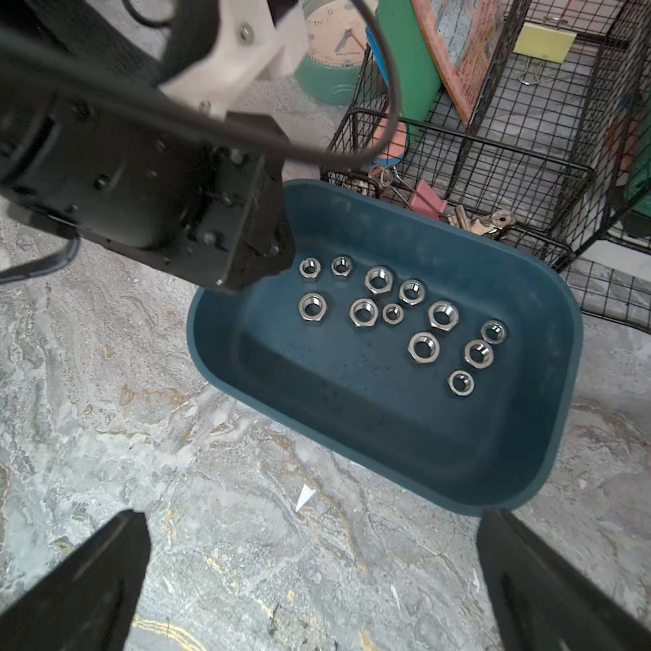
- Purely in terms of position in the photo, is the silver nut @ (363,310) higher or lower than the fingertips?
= higher
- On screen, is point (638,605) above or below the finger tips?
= below
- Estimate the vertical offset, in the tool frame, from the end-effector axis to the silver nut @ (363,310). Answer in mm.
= down: 45
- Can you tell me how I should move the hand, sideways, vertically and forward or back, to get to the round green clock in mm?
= right: 7, up: 133, forward: 377
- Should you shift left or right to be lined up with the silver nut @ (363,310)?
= right
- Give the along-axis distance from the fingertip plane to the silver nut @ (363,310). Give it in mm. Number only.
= 224
